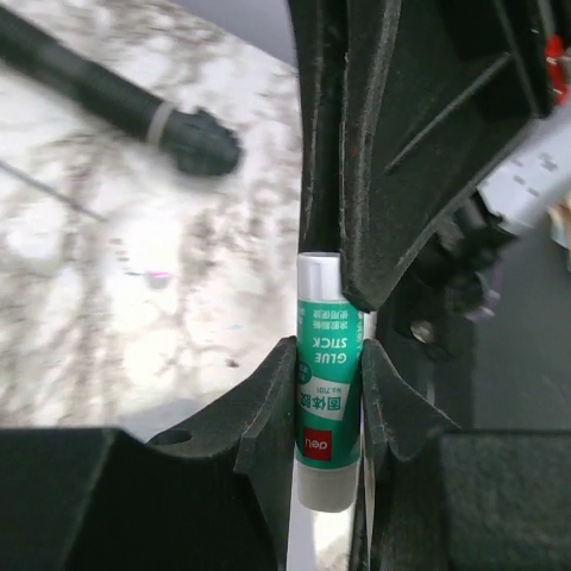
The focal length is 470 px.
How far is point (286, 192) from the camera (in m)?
0.556
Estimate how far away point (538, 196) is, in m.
0.440
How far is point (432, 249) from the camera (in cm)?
54.5
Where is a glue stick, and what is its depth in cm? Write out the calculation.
Position in the image: (331, 326)
Endpoints: (327, 512), (331, 254)
Span in the image = sqrt((331 - 327)**2 + (512 - 254)**2) = 258 px
Physical span ~ 7.2 cm
Depth = focal length * physical span / span in the image = 470 * 7.2 / 258 = 13.1 cm
